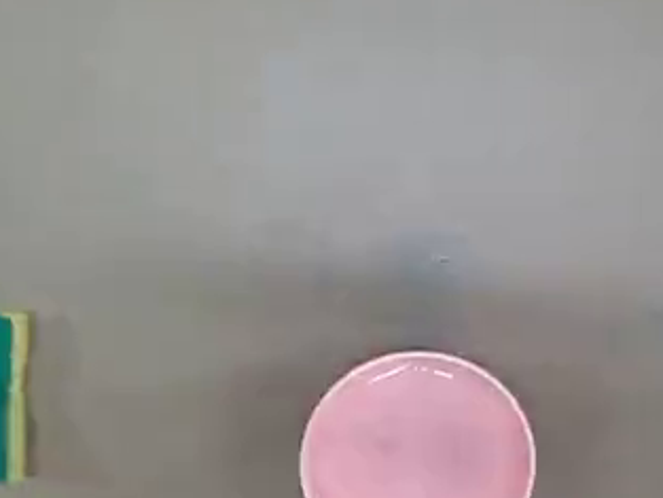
Roughly how far is the spot at (1, 371) from the spot at (164, 221) in the actual scene? -> Approx. 5.4 inches
How far into the scene is the spot at (58, 460), counting from the camera? -> Approx. 20.8 inches
how far away is the spot at (164, 221) from the camera in this shot -> Approx. 20.2 inches
Give me the depth of the spot at (308, 147). -> Approx. 19.7 inches
Find the distance between the spot at (414, 407) and the camera. -> Approx. 19.5 inches
